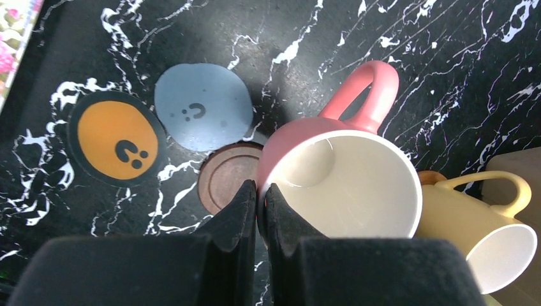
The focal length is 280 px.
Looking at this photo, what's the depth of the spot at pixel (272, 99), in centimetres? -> 26.6
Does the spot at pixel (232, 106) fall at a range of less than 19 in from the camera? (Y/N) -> Y.
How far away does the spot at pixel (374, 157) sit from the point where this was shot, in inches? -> 5.9
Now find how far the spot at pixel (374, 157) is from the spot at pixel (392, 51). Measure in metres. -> 0.175
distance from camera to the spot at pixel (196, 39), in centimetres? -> 23.4
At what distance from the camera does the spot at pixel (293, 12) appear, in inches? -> 9.5
